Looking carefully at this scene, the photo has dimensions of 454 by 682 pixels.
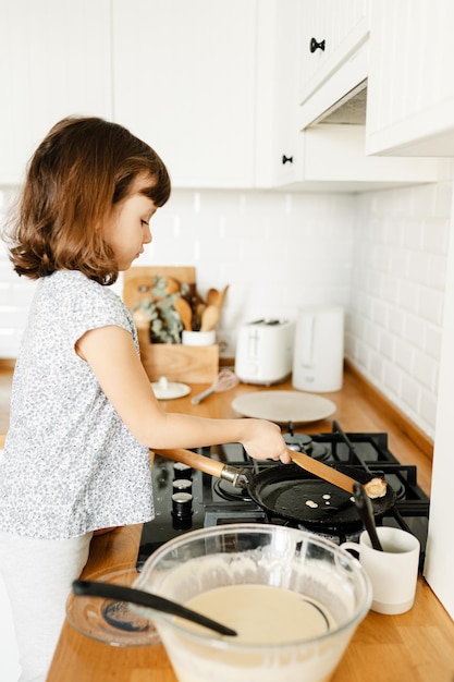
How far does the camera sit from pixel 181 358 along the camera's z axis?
2213 mm

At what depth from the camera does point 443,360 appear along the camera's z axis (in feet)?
3.19

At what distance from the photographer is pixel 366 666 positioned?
83 centimetres

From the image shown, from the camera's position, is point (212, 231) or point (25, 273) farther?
point (212, 231)

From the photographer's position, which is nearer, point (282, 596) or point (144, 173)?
point (282, 596)

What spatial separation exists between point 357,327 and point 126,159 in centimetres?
141

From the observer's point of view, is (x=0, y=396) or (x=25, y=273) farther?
(x=0, y=396)

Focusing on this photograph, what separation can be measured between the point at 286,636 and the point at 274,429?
1.25ft

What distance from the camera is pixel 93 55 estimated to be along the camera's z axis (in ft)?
6.30

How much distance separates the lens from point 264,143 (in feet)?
6.56

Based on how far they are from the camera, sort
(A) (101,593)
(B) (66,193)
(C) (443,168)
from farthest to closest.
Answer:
(C) (443,168) → (B) (66,193) → (A) (101,593)

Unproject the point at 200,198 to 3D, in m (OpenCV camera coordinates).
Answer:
(-0.09, -0.48, 2.38)

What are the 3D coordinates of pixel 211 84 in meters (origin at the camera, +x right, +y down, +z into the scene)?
(-0.04, -0.71, 1.96)

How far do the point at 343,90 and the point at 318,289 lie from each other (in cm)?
132

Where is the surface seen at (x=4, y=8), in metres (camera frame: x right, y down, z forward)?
(-0.60, -0.90, 1.91)

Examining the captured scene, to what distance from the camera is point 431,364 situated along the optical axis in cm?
162

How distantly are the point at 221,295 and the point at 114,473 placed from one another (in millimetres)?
1315

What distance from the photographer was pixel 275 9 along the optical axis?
1928mm

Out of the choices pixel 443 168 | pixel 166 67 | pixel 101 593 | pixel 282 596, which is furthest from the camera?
pixel 166 67

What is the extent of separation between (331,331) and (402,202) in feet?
1.52

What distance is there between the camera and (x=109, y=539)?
3.80ft

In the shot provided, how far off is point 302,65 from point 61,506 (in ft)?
3.59

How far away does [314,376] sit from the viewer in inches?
85.0
